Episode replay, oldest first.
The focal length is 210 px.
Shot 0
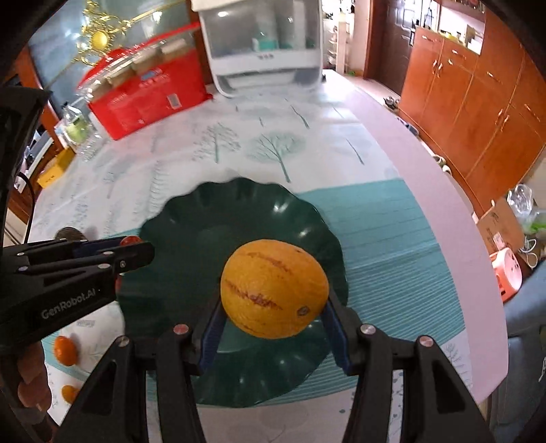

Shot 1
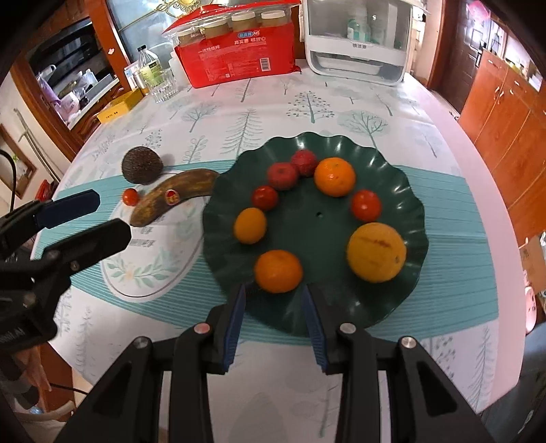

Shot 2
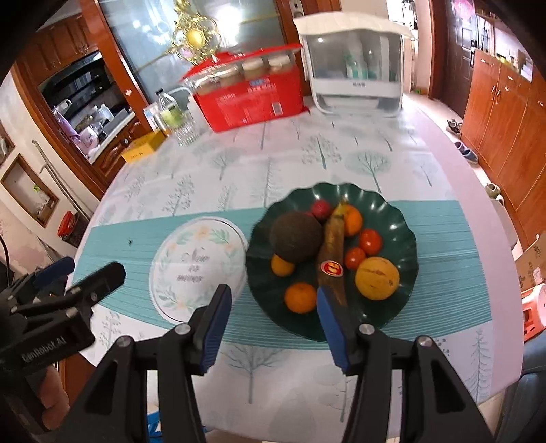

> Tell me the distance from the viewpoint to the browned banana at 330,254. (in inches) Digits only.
9.7
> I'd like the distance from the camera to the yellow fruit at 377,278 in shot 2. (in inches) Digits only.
8.1
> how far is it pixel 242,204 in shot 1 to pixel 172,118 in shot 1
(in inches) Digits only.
13.3
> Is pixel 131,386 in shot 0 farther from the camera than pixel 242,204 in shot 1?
No.
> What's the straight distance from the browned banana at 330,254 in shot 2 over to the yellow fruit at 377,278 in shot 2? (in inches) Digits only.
2.6
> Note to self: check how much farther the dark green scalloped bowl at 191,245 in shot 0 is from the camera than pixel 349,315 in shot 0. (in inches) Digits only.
5.5
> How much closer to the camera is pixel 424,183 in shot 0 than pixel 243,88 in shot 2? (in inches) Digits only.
7.3
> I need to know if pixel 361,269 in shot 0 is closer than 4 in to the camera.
No.
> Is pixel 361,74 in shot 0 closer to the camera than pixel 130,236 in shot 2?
No.
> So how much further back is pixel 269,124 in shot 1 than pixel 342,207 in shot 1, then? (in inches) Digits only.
3.8
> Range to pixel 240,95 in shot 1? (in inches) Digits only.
15.1
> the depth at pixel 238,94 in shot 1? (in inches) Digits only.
15.2
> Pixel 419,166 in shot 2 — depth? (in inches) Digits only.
13.4
